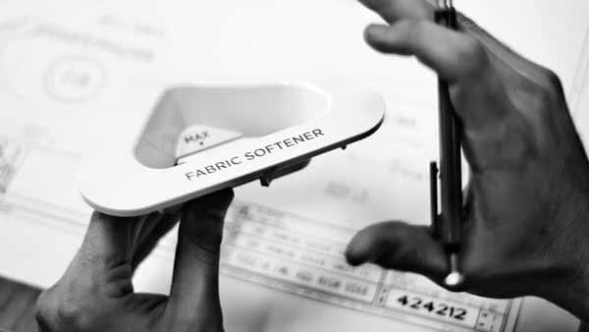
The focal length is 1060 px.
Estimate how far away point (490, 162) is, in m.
0.468
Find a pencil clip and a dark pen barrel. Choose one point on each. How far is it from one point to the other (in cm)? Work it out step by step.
Pencil clip: at (434, 199), depth ≈ 51.4 cm
Dark pen barrel: at (449, 157), depth ≈ 48.1 cm
Difference in the image plane ≈ 2.0 cm
Depth difference = 51.4 − 48.1 = 3.3 cm
Total distance = √(difference in the image plane² + depth difference²) = √(2.0² + 3.3²) = 3.9 cm
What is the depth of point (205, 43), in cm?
63.3
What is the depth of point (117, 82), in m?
0.626
